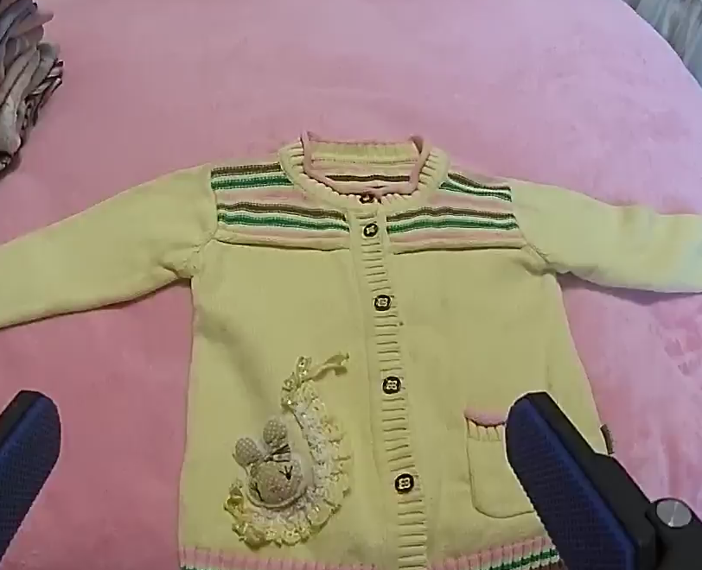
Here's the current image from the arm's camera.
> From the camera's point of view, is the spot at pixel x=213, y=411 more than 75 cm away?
no
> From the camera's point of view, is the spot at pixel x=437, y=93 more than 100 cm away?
no
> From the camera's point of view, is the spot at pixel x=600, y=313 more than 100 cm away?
no
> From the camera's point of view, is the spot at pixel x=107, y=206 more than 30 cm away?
yes
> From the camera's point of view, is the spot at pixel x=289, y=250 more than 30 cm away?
yes
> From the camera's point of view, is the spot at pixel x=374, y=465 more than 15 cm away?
yes
